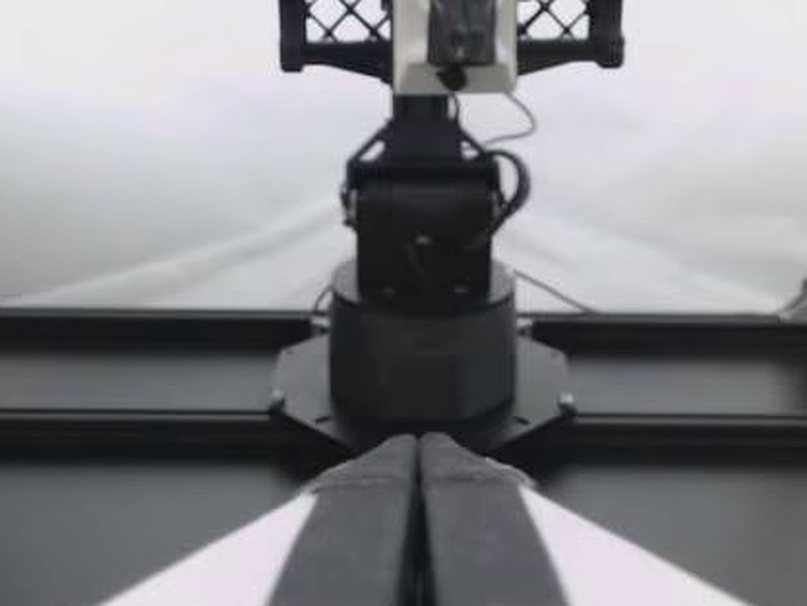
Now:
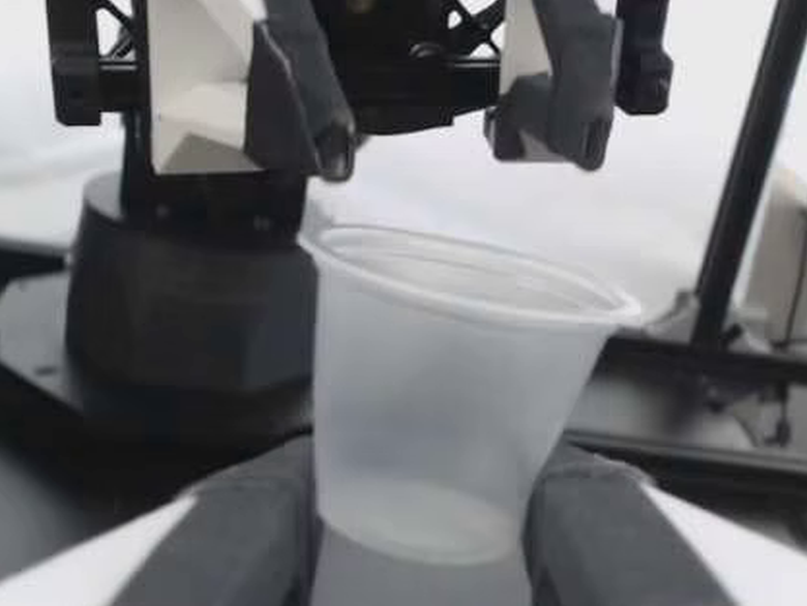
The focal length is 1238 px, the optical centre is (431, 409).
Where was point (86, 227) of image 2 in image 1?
[335, 308]
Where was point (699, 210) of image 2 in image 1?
out of view
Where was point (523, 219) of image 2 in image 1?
[668, 230]
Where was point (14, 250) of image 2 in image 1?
[272, 320]
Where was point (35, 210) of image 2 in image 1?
[273, 276]
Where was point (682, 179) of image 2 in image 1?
[798, 182]
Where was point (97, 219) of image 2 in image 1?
[342, 302]
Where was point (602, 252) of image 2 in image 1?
[738, 250]
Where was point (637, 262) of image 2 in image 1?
[769, 254]
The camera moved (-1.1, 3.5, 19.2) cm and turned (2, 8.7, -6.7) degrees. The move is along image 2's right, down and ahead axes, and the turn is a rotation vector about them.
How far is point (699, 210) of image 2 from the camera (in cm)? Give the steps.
Match in image 1: out of view, so can't triangulate
Depth by eye ≈ 83.9 cm
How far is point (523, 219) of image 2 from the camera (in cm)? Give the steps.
Match in image 1: (668, 230)
Lens distortion: small
Corrected for the turn = (668, 230) rotated by (-2, -8.7, 6.7) degrees = (493, 294)
Disparity in y = 294 − 219 = 75 px
Pixels from centre = 294 − 409 = -115 px
Depth = (focal length × move down − pixels from centre × move ahead) ÷ disparity = (1238 × 3.5 − (-115) × 19.2) ÷ 75 = (4333 − (-2208)) ÷ 75 = 6541 ÷ 75 = 87.2 cm
